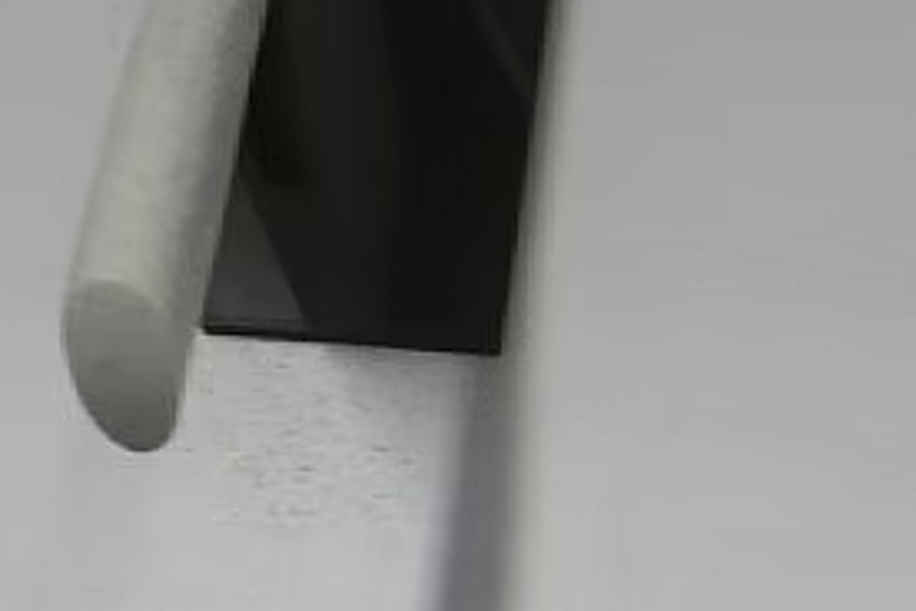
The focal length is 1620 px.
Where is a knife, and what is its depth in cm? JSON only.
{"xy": [174, 111], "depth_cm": 27.9}
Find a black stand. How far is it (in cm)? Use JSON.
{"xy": [409, 111], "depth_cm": 42.3}
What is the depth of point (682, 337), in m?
0.426
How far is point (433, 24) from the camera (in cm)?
41.9
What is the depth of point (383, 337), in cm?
42.3
